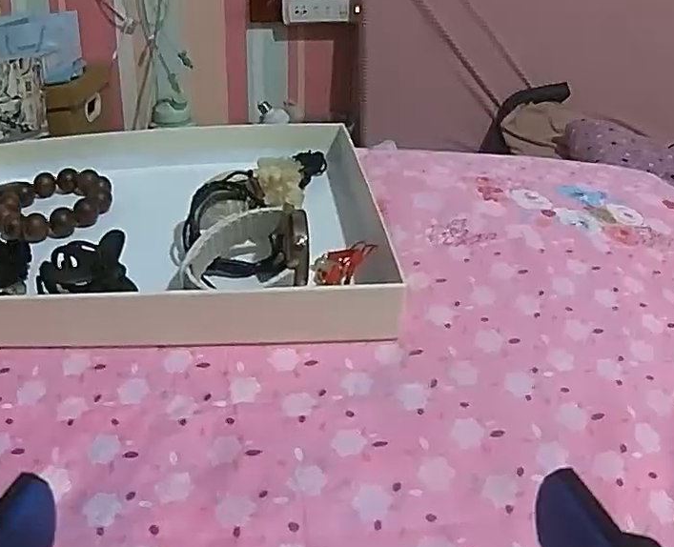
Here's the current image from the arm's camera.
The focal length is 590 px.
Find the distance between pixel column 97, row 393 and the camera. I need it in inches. ~10.1in
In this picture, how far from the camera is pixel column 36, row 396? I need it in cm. ~25.2cm
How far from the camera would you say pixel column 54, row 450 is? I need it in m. ~0.224m
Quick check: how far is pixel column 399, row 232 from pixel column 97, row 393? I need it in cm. ~22.0cm
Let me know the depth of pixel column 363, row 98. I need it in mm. ~1189mm
